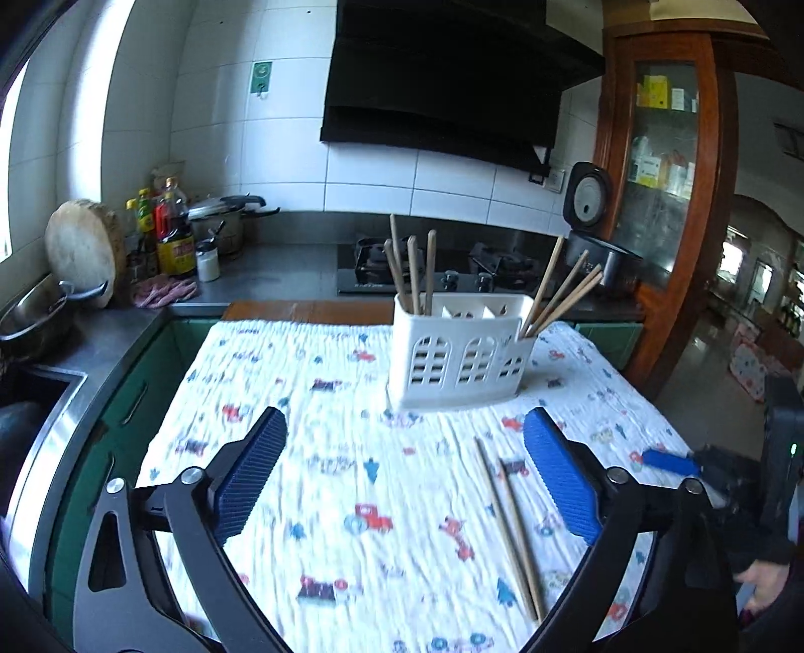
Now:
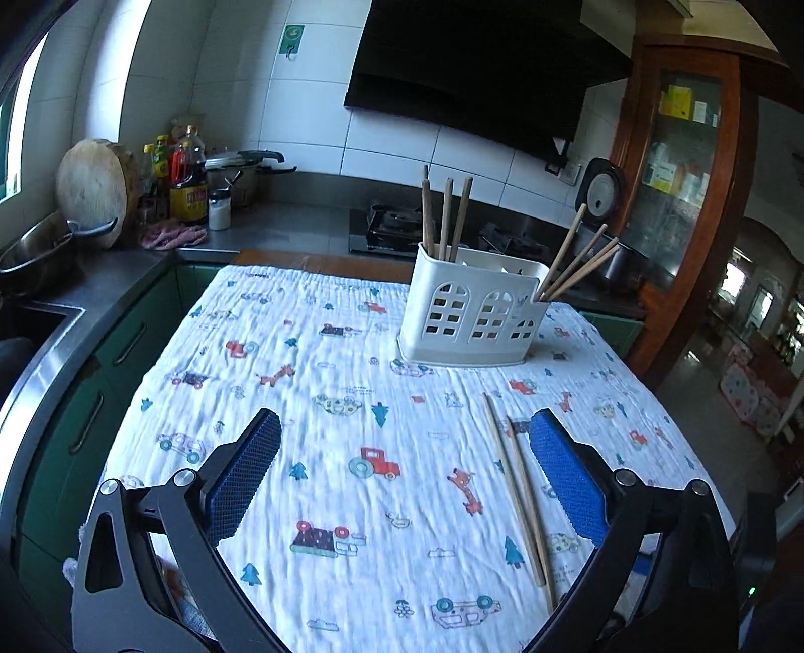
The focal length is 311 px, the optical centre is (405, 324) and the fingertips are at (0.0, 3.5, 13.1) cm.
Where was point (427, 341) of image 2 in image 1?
[414, 392]
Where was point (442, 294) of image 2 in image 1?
[423, 347]
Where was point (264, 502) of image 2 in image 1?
[269, 561]
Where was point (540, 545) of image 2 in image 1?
[532, 583]
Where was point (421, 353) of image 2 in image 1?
[410, 403]
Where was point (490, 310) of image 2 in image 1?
[474, 355]
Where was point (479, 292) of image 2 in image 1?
[460, 340]
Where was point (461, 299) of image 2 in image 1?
[442, 349]
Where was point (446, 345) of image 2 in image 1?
[434, 393]
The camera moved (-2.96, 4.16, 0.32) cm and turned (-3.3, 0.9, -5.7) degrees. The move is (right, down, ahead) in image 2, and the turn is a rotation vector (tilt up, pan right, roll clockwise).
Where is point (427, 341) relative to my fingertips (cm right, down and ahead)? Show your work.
Match in image 1: (414, 392)
Lens distortion: small
Corrected for the turn = (414, 392) rotated by (3.3, -0.9, 5.7) degrees = (403, 374)
Shift in y = 374 - 341 = 33 px
Pixels from centre = 374 - 324 = 50 px
Depth = (focal length * move down - pixels from centre * move ahead) / shift = (311 * 4.16 - 50 * 0.32) / 33 = (1293.76 - 16) / 33 = 1277.76 / 33 = 38.7 cm
Right of the camera = (x - centre x) * depth / focal length = (427 - 405) * 38.7 / 311 = 2.7 cm
Down from the camera = (y - centre y) * depth / focal length = (341 - 324) * 38.7 / 311 = 2.1 cm
From the fingertips = (right, down, depth) - fingertips = (2.7, 2.1, 38.7) - (0.0, 3.5, 13.1) = (2.7, -1.4, 25.6) cm
Between the fingers? no
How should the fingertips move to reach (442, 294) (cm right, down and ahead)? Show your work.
Match in image 1: (423, 347)
Lens distortion: small
Corrected for the turn = (423, 347) rotated by (3.3, -0.9, 5.7) degrees = (417, 330)
Shift in y = 330 - 294 = 36 px
Pixels from centre = 330 - 324 = 6 px
Depth = (focal length * move down - pixels from centre * move ahead) / shift = (311 * 4.16 - 6 * 0.32) / 36 = (1293.76 - 1.92) / 36 = 1291.84 / 36 = 35.9 cm
Right of the camera = (x - centre x) * depth / focal length = (442 - 405) * 35.9 / 311 = 4.3 cm
Down from the camera = (y - centre y) * depth / focal length = (294 - 324) * 35.9 / 311 = -3.5 cm
From the fingertips = (right, down, depth) - fingertips = (4.3, -3.5, 35.9) - (0.0, 3.5, 13.1) = (4.3, -7.0, 22.8) cm
Between the fingers? no
